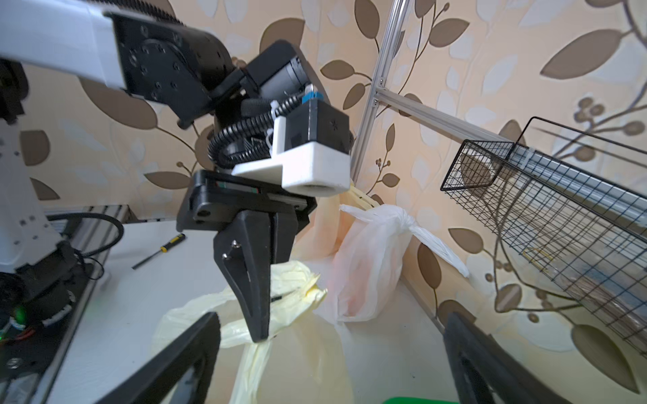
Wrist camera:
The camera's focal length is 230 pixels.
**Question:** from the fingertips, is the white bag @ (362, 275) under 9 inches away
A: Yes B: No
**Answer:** B: No

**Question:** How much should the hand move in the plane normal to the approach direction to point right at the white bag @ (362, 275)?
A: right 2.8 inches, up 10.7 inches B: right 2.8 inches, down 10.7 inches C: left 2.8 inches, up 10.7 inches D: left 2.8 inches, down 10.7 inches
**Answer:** B: right 2.8 inches, down 10.7 inches

